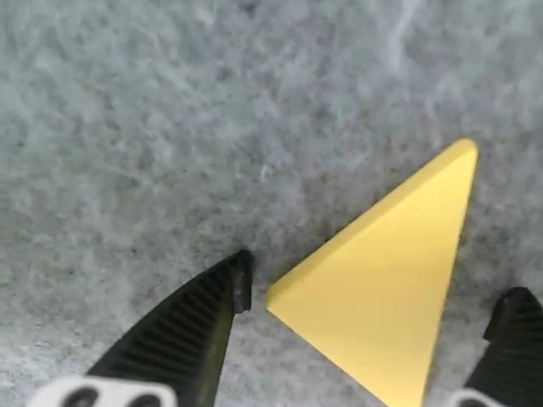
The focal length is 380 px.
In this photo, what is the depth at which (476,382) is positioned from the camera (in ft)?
0.258

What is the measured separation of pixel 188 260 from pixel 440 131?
8.3cm

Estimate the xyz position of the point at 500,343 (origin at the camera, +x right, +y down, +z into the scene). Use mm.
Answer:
(51, 32, 88)

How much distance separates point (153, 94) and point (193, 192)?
0.029 metres

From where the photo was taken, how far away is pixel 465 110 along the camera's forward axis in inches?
3.73

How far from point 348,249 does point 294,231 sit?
0.056 ft

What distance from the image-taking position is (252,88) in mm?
98

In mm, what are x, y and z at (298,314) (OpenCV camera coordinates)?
(6, 34, 117)

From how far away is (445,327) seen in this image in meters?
0.122

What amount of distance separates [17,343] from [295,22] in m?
0.154

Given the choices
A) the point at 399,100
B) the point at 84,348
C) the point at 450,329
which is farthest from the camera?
the point at 84,348

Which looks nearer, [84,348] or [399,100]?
[399,100]

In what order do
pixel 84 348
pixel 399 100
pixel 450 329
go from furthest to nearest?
pixel 84 348 → pixel 450 329 → pixel 399 100

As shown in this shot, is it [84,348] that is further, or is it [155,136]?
[84,348]

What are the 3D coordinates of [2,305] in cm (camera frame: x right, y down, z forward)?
(-10.1, 3.7, 14.0)

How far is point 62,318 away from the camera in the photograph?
0.139 m

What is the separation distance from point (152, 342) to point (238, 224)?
4.1 cm

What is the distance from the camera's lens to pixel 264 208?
11.2 centimetres

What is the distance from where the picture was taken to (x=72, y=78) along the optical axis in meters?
0.101

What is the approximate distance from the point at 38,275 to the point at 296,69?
110 mm

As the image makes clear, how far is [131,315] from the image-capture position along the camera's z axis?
0.442ft

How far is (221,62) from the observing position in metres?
0.096

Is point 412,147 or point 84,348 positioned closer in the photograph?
point 412,147
